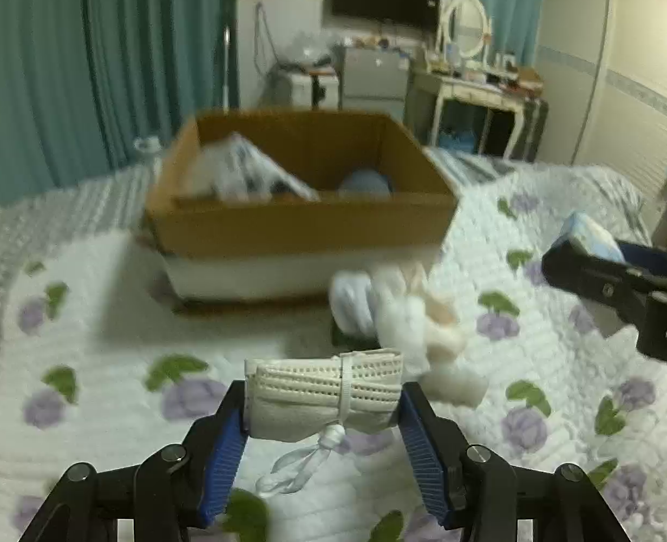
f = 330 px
Which object lies further away from the lens, the quilt located at (110, 428) or the surface at (333, 106)?
=> The surface at (333, 106).
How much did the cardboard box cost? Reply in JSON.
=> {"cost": null, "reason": "The photo doesn't show what the box cost."}
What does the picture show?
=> A black gripper with blue pads holds a folded white bundle above a bed with a floral quilt, where an open cardboard box and some pale rolled items sit, with a small white dressing table in the background.
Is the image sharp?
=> No, it's rather soft and blurry, especially in the background.
